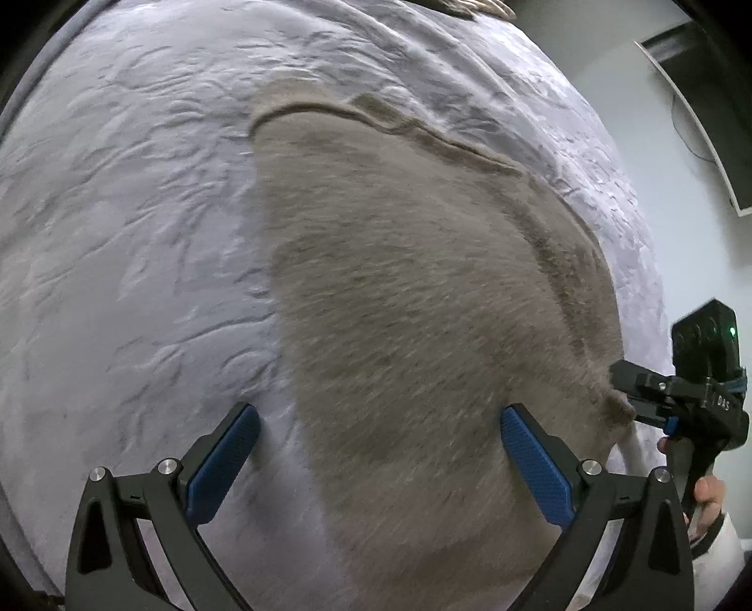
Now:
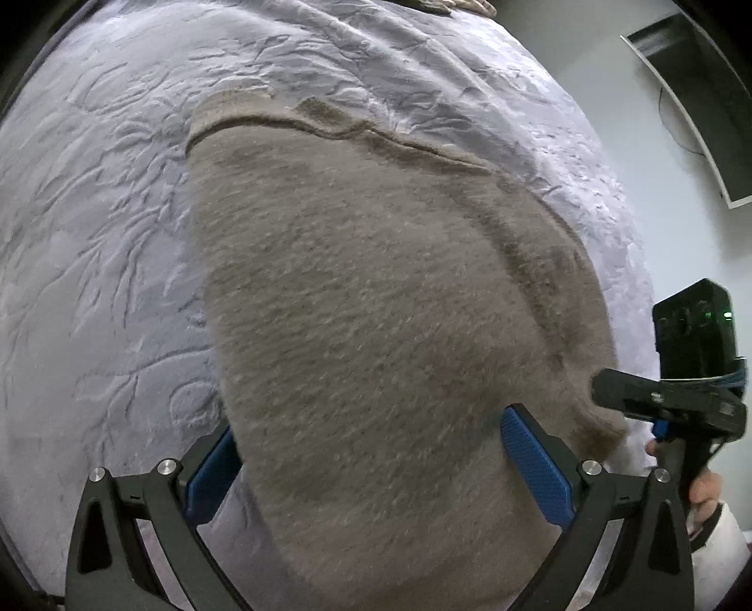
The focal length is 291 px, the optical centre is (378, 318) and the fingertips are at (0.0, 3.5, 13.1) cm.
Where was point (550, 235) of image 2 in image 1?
[573, 233]
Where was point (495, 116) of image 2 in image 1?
[521, 120]
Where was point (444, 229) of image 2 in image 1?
[487, 221]
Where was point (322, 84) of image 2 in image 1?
[368, 81]
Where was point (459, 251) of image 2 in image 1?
[500, 241]
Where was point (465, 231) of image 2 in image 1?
[503, 224]
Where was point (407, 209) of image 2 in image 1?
[457, 201]
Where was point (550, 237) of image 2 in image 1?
[574, 235]
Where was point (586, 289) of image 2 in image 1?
[602, 286]
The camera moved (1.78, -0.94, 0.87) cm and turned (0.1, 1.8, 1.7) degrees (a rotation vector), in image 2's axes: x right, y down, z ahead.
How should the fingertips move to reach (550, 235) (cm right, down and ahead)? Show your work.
Match in image 1: (573, 233)
Lens distortion: too large to triangulate
Depth ≈ 15.1 cm
Right of the camera ≈ 10.6 cm
Down from the camera ≈ -5.1 cm
Offset = (right, down, depth) - fingertips = (10.6, -5.1, 15.1) - (0.0, 3.5, 13.1) = (10.6, -8.6, 2.0) cm
Between the fingers? no
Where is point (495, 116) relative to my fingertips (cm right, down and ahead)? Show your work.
Match in image 1: (521, 120)
Lens distortion: too large to triangulate
Depth ≈ 18.8 cm
Right of the camera ≈ 10.0 cm
Down from the camera ≈ -17.2 cm
Offset = (right, down, depth) - fingertips = (10.0, -17.2, 18.8) - (0.0, 3.5, 13.1) = (10.0, -20.7, 5.7) cm
Between the fingers? no
